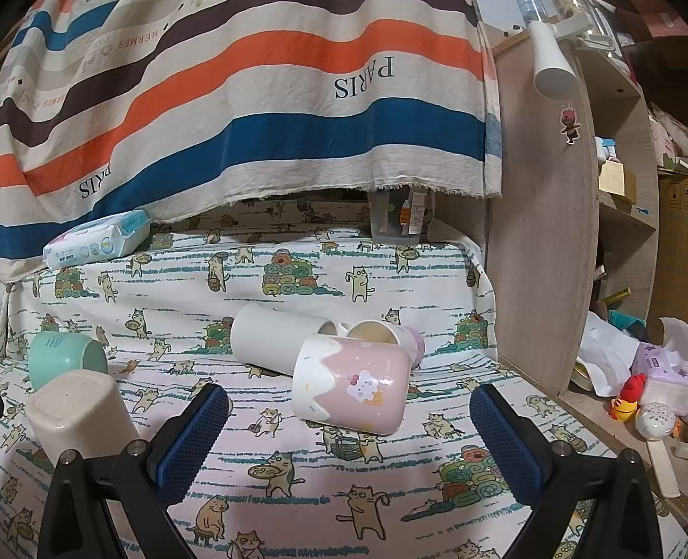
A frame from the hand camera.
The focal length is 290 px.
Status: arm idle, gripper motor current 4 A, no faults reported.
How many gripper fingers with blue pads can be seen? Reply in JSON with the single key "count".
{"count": 2}
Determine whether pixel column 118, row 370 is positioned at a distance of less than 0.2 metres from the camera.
No.
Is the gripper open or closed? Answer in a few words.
The gripper is open.
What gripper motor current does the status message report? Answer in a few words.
4 A
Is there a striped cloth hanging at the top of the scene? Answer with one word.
Yes
